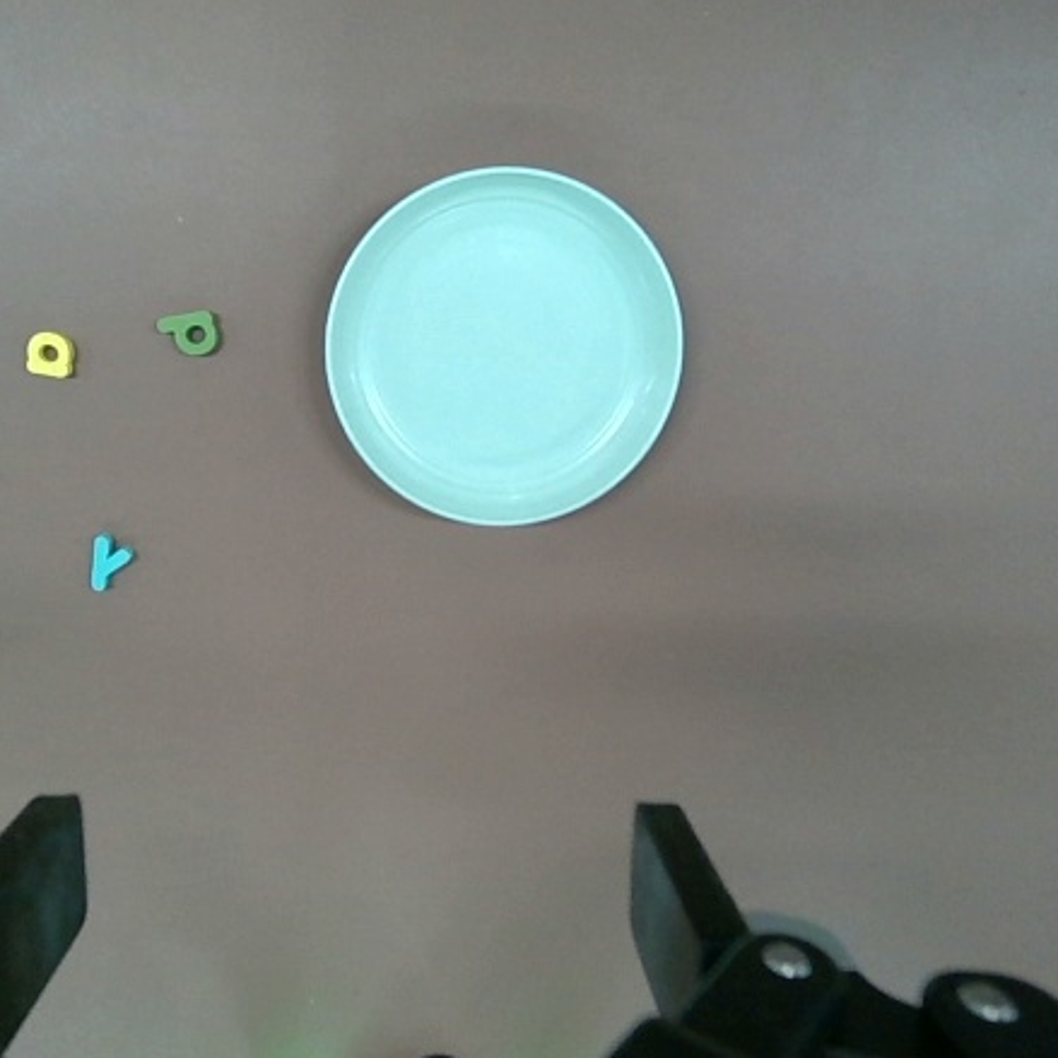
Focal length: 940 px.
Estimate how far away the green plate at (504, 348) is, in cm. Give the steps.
Physical size ≈ 20.1 cm
Edges: (503, 167), (503, 526)
Size in the image = 526 − 167 = 359 px
Depth = focal length × physical size / size in the image = 940 × 20.1 / 359 = 52.6 cm
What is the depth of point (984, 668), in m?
0.583
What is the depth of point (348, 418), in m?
0.530
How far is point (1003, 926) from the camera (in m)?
0.621
